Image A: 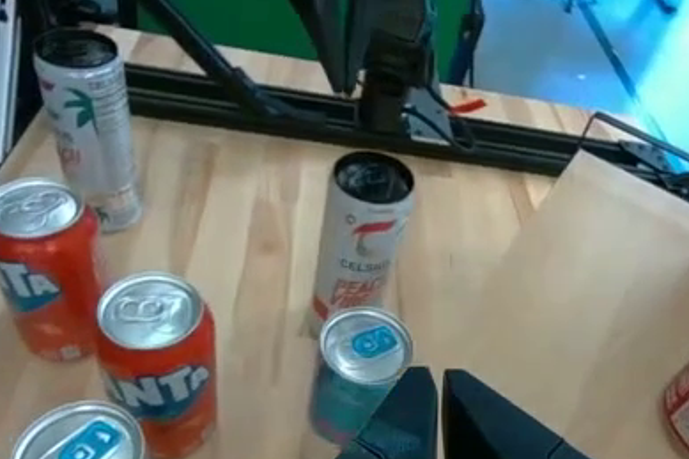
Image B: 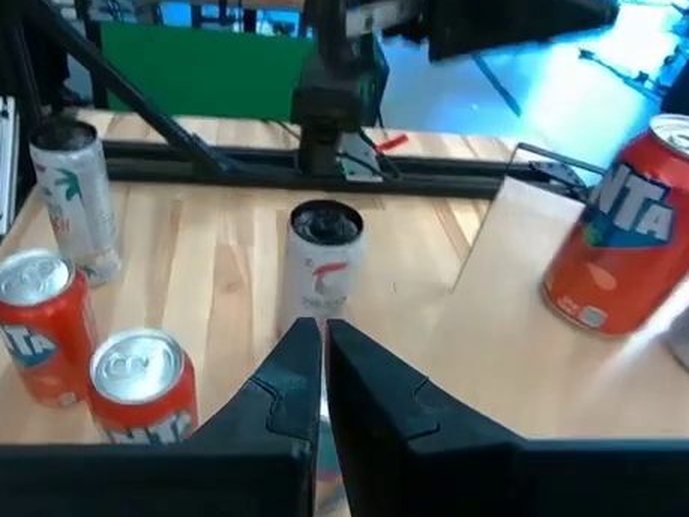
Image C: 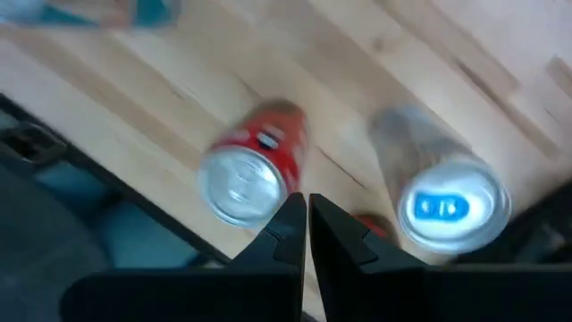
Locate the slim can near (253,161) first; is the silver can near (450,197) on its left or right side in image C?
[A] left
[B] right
[B] right
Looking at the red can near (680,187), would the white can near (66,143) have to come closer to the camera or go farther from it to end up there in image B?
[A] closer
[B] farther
[A] closer
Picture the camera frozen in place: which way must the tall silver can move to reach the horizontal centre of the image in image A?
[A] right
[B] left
[A] right
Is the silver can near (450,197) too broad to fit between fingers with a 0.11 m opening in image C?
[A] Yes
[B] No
[B] No
